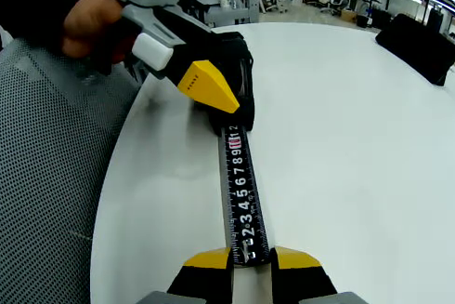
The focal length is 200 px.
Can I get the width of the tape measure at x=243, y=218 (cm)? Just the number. 2.4
